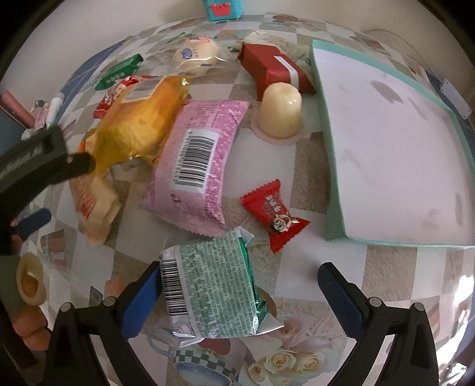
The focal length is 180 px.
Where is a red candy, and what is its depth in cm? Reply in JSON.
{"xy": [274, 212], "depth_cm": 10.9}
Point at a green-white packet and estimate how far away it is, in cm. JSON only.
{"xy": [210, 290], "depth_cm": 8.9}
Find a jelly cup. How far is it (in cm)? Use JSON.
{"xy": [280, 108], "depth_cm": 11.1}
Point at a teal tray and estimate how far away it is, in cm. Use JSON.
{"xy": [332, 166], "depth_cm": 10.0}
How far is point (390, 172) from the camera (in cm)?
12.1
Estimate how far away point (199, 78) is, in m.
0.17
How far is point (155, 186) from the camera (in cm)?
10.3
